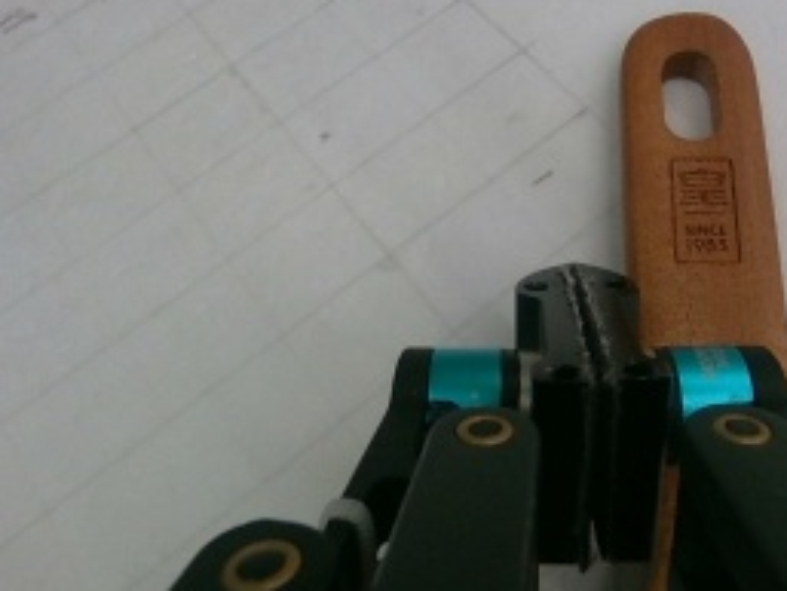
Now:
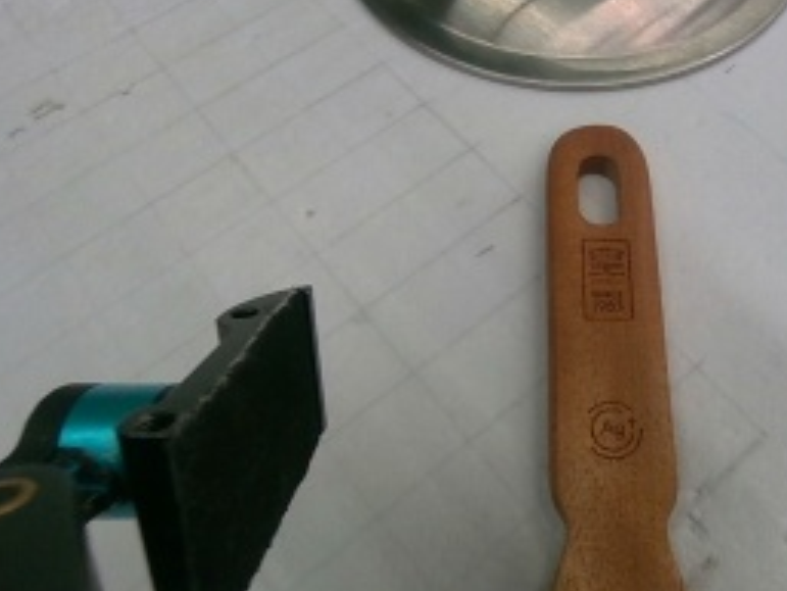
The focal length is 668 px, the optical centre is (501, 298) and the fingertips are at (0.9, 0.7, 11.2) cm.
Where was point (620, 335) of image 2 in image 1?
[723, 283]
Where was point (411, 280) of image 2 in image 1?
[451, 216]
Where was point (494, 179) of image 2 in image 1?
[552, 87]
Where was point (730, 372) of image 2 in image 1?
out of view
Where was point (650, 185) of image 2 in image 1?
[757, 88]
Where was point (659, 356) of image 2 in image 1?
[777, 310]
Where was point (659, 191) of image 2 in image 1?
[768, 96]
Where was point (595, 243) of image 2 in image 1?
[687, 164]
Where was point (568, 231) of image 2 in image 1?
[651, 149]
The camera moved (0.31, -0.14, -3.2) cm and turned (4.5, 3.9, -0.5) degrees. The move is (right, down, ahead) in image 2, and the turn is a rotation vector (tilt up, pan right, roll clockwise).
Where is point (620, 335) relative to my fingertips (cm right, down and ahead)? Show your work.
Match in image 1: (723, 283)
Lens distortion: small
Without the rotation = (723, 283) rotated by (-4.5, -3.9, 0.5) degrees = (674, 337)
Parallax in x = 674 - 620 = 54 px
Pixels from centre = 674 - 501 = 173 px
Depth = (focal length * move right - pixels from centre * move ahead) / parallax = (668 * 0.31 - 173 * (-3.2)) / 54 = (207.08 - (-553.6)) / 54 = 760.68 / 54 = 14.1 cm
Right of the camera = (x - centre x) * depth / focal length = (620 - 501) * 14.1 / 668 = 2.5 cm
Down from the camera = (y - centre y) * depth / focal length = (335 - 298) * 14.1 / 668 = 0.8 cm
Offset = (right, down, depth) - fingertips = (2.5, 0.8, 14.1) - (0.9, 0.7, 11.2) = (1.6, 0.1, 2.9) cm
Between the fingers? no
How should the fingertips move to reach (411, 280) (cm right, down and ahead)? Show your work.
Match in image 1: (451, 216)
Lens distortion: small
Without the rotation = (451, 216) rotated by (-4.5, -3.9, 0.5) degrees = (406, 268)
Parallax in y = 268 - 280 = -12 px
Pixels from centre = 268 - 298 = -30 px
Depth = (focal length * move down - pixels from centre * move ahead) / parallax = (668 * (-0.14) - (-30) * (-3.2)) / (-12) = (-93.52 - 96) / (-12) = -189.52 / (-12) = 15.8 cm
Right of the camera = (x - centre x) * depth / focal length = (411 - 501) * 15.8 / 668 = -2.1 cm
Down from the camera = (y - centre y) * depth / focal length = (280 - 298) * 15.8 / 668 = -0.4 cm
Offset = (right, down, depth) - fingertips = (-2.1, -0.4, 15.8) - (0.9, 0.7, 11.2) = (-3.0, -1.1, 4.6) cm
Between the fingers? no
